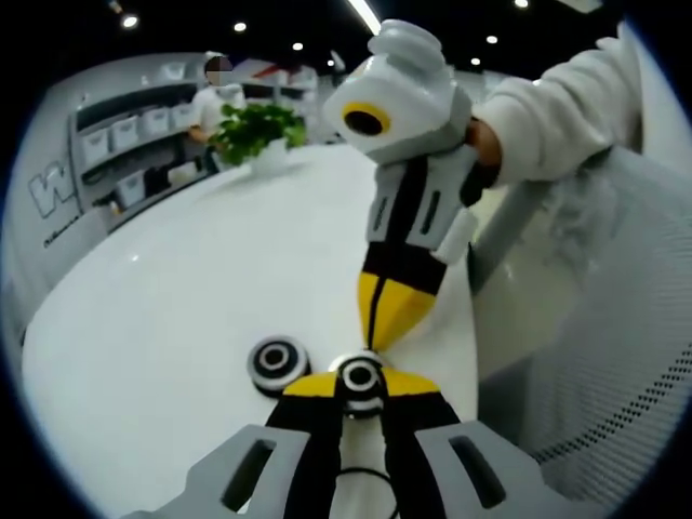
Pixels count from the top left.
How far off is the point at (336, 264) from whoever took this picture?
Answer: roughly 25.5 centimetres
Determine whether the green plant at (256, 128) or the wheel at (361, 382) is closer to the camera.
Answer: the wheel
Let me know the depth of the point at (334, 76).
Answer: roughly 153.6 centimetres
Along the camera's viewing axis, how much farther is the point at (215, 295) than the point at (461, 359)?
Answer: roughly 7.3 centimetres
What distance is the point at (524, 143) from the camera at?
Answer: roughly 12.8 centimetres
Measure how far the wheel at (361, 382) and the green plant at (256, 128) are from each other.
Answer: roughly 76.7 centimetres
